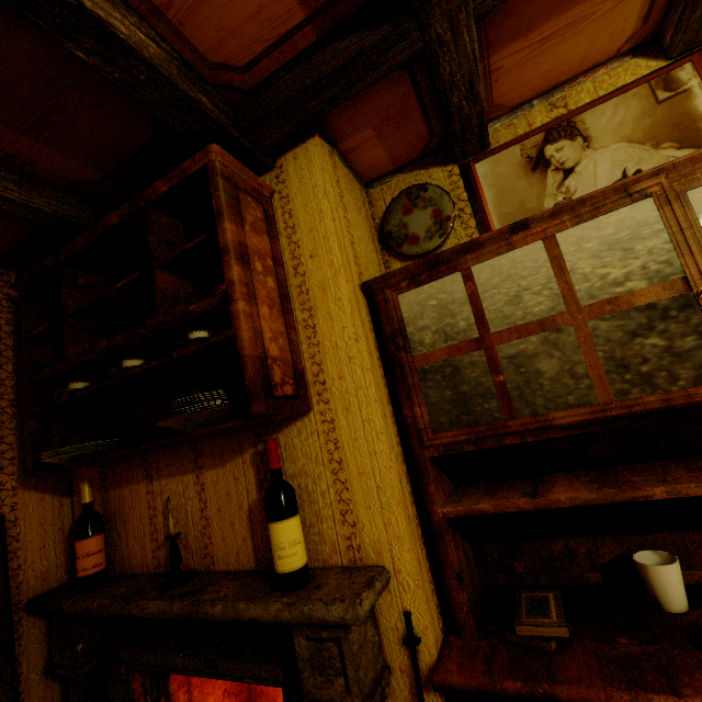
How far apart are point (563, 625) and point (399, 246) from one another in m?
1.57

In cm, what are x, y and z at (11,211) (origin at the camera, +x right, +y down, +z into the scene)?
(-137, -56, 141)

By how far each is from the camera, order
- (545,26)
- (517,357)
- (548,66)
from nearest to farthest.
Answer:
(517,357), (545,26), (548,66)

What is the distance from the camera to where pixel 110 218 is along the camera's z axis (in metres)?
1.42

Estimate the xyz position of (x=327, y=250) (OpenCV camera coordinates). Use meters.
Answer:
(-0.09, -0.38, 1.34)

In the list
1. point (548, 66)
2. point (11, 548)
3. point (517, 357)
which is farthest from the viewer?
point (11, 548)

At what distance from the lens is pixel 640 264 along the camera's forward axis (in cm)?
96

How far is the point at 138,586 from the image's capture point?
1.46 metres

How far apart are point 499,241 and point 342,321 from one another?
59 centimetres

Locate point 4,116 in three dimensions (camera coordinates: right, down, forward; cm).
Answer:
(-116, -79, 118)

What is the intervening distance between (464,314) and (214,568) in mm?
1405

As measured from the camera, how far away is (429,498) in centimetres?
120

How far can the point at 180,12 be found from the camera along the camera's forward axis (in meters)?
1.01

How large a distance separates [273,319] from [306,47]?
0.91m

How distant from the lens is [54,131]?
1262mm

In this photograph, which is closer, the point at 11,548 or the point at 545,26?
the point at 545,26

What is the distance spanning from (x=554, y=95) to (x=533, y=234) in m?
0.97

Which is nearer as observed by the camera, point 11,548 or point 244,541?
point 244,541

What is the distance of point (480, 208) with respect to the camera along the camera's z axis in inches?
64.6

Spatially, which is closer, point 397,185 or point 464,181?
point 464,181

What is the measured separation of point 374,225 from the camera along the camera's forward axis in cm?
189

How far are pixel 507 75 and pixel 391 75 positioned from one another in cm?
51

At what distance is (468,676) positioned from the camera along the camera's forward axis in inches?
38.2
